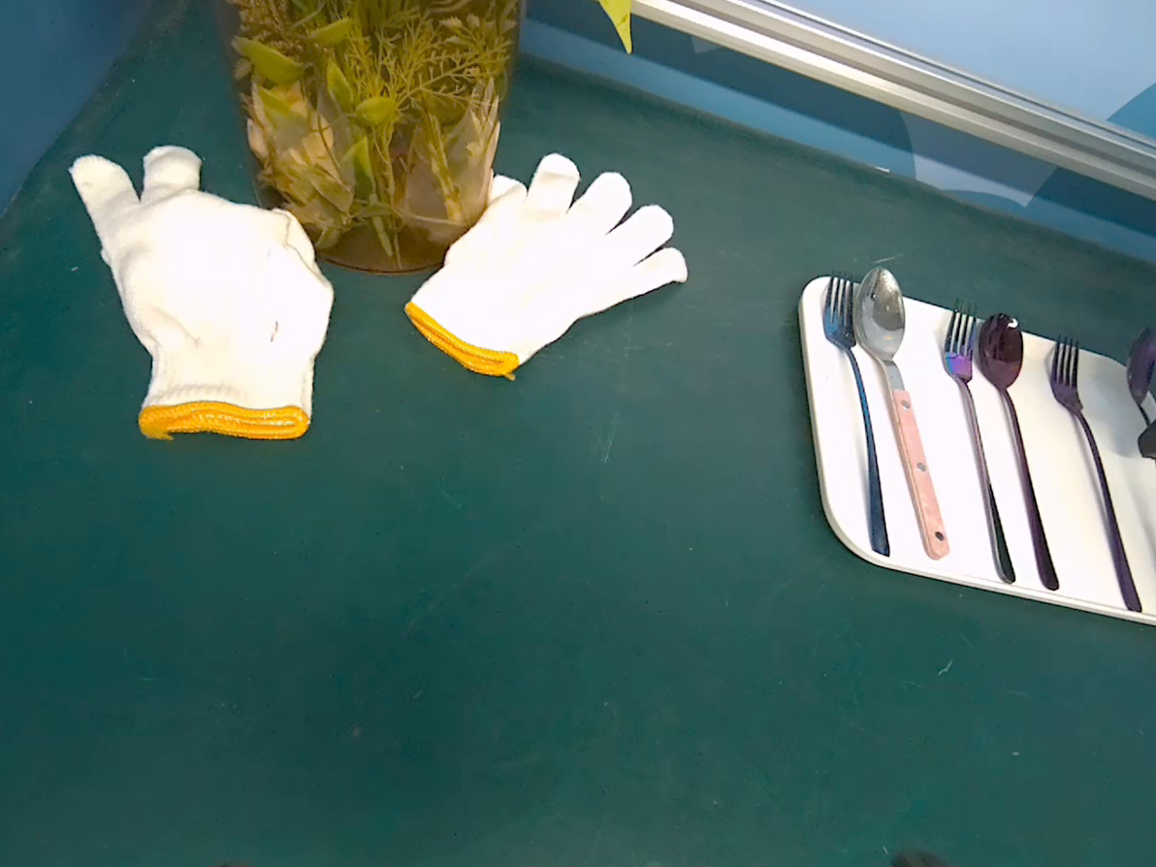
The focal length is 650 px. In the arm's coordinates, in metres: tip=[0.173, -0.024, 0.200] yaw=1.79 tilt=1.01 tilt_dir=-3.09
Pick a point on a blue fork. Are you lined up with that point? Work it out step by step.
Blue fork: pixel (841, 294)
Going straight down, the gripper lands at: (453, 862)
Offset right in the image: about 0.239 m
Offset up in the image: about 0.327 m
Image right, in the arm's axes = (cos(yaw), sin(yaw)) = (cos(1.79), sin(1.79)) = (-0.217, 0.976)
Image up, in the arm's axes = (-sin(yaw), cos(yaw)) = (-0.976, -0.217)
Move = offset right * image right + offset up * image up = 0.239 * (-0.217, 0.976) + 0.327 * (-0.976, -0.217) = (-0.371, 0.162) m
Target = tip + move = (0.173, -0.024) + (-0.371, 0.162) = (-0.198, 0.138) m
Distance to move = sqrt((-0.371)^2 + 0.162^2) = 0.405 m
Lined up (within 0.02 m)? 0.405 >= 0.02, so no
